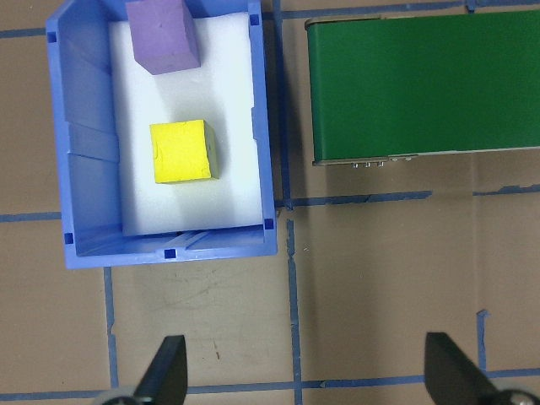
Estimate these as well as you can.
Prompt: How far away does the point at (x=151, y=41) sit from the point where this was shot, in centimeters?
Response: 42.1 centimeters

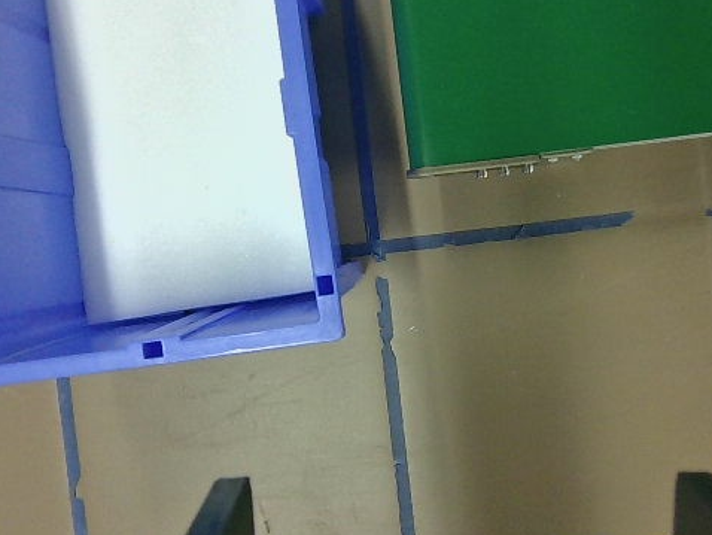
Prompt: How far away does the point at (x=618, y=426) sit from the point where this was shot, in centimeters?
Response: 48.3 centimeters

